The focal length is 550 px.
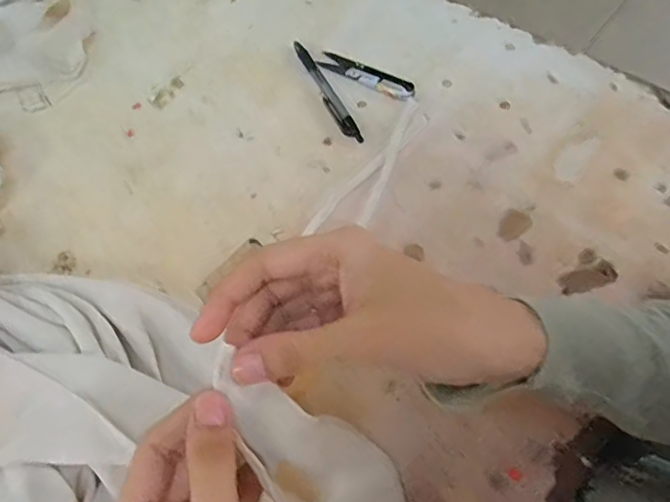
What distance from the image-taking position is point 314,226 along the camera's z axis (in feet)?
1.458

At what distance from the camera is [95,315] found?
38.5 cm

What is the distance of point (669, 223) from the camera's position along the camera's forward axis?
433mm

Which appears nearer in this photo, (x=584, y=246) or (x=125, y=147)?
(x=584, y=246)

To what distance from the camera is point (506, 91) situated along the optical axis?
50.0 centimetres

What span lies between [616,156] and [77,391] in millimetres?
443

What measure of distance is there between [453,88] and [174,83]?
270 mm

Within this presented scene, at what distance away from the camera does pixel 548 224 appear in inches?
17.14

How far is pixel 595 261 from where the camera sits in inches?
16.62

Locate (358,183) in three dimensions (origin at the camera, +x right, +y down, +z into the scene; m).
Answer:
(0.019, -0.058, 0.462)

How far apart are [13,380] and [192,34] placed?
381mm

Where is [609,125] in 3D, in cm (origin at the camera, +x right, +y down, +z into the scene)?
(23.0, -10.7, 47.2)

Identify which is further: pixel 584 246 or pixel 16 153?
pixel 16 153

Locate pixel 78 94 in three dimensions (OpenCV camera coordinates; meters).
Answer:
(-0.253, -0.155, 0.512)

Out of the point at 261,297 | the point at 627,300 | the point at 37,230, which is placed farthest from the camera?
the point at 37,230

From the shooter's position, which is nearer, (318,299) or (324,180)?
(318,299)

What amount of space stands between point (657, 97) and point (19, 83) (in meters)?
0.600

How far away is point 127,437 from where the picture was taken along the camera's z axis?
1.069 feet

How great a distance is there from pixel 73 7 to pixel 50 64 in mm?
88

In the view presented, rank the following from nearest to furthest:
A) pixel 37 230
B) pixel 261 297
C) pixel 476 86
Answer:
pixel 261 297 → pixel 37 230 → pixel 476 86

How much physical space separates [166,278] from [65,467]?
14.9cm

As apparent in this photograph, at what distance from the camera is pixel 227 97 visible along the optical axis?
0.512m

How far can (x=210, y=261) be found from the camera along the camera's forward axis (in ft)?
1.409
